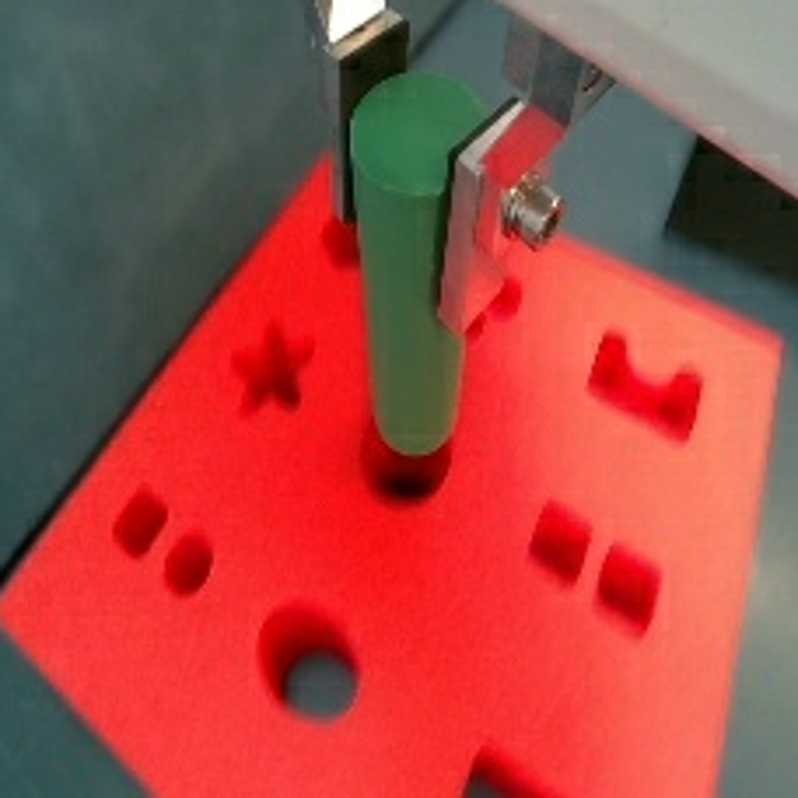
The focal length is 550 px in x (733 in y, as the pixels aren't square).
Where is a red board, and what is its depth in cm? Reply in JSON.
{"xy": [561, 617], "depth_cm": 18.6}
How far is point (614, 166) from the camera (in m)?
0.363
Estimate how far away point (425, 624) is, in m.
0.188
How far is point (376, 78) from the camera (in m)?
0.136
